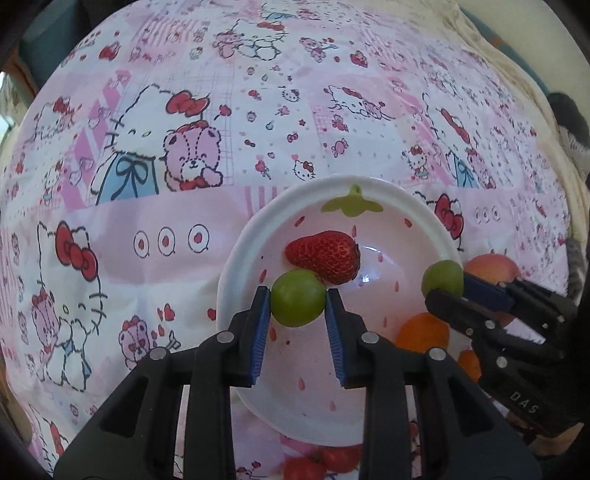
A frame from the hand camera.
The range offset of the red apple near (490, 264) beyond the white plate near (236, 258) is 21 mm.
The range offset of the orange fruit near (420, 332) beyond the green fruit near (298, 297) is 21 mm.
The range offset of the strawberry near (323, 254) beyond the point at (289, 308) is 28 mm.
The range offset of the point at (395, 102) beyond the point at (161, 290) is 83 mm.
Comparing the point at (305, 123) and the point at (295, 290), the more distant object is the point at (305, 123).
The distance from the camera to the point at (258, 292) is 112 mm.
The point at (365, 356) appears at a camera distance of 70 mm.
